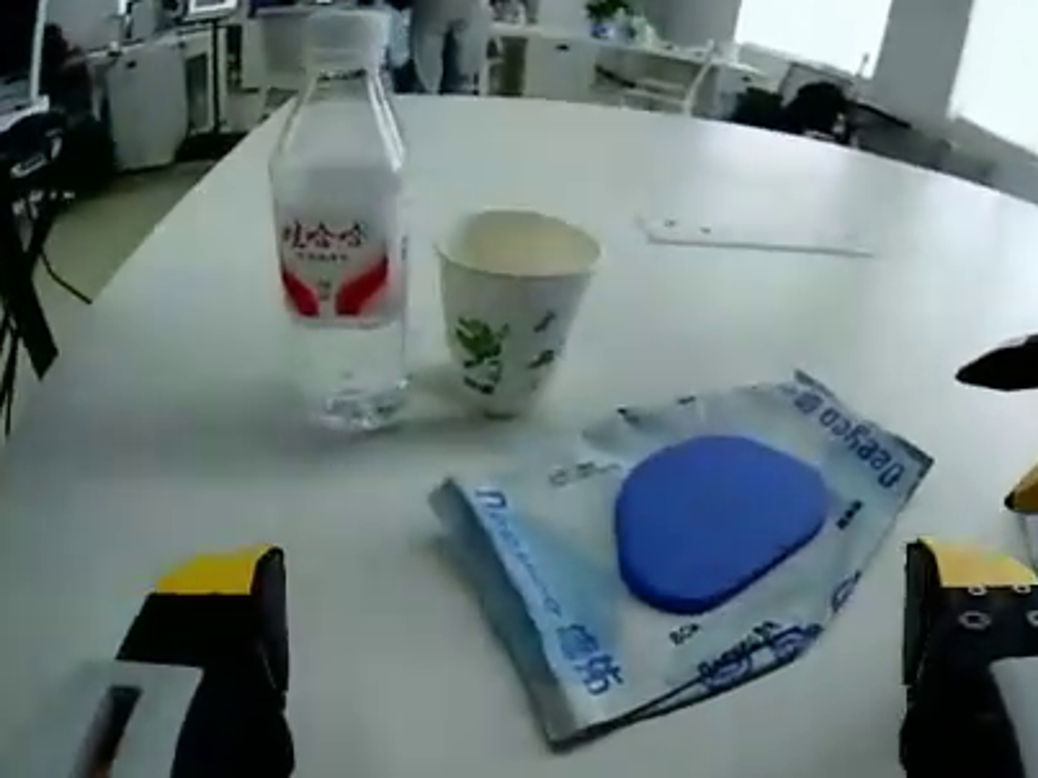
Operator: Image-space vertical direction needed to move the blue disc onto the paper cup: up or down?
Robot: up
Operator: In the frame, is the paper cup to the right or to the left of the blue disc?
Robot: left
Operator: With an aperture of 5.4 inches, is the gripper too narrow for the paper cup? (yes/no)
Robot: No
